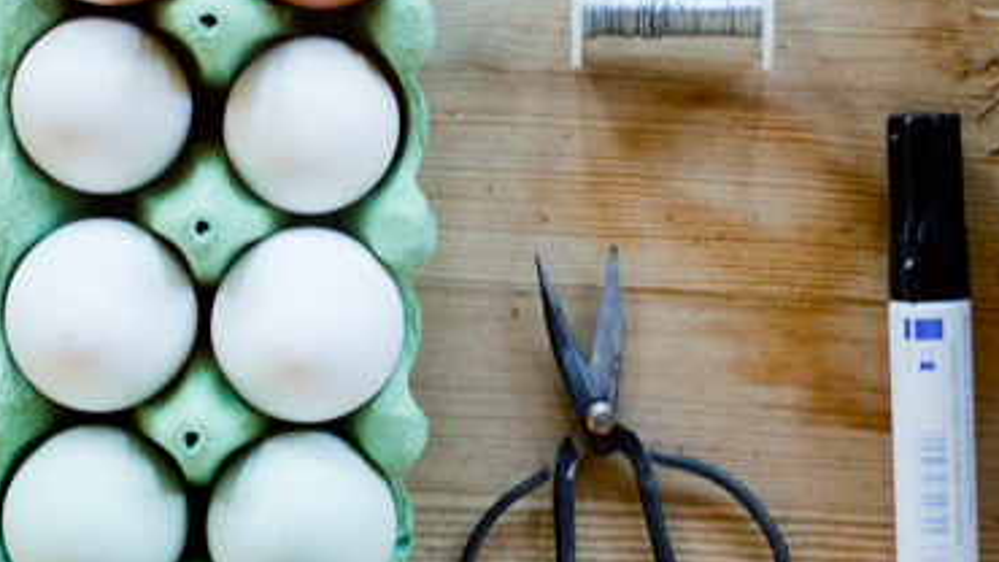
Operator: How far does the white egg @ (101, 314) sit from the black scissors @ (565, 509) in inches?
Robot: 5 in
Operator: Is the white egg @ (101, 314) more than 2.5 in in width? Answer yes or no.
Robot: no
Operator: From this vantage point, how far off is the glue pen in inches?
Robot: 23 in
